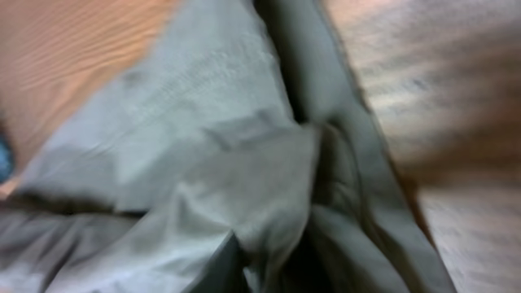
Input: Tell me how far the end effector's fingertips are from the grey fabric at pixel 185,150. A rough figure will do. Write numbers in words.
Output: Ninety-three millimetres.
